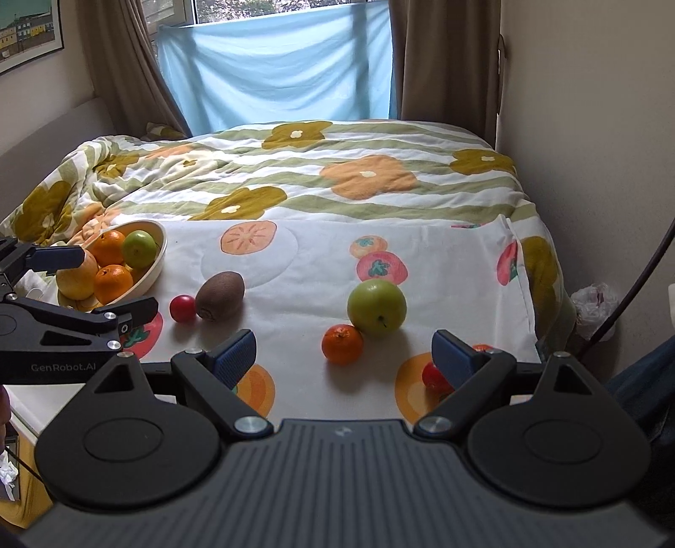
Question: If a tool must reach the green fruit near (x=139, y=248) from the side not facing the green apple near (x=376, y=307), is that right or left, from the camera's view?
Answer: Left.

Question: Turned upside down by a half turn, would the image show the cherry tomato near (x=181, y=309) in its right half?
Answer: Yes.

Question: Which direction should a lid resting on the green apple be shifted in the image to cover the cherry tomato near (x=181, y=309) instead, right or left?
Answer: Left.

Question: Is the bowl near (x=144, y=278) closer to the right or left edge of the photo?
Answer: Left.

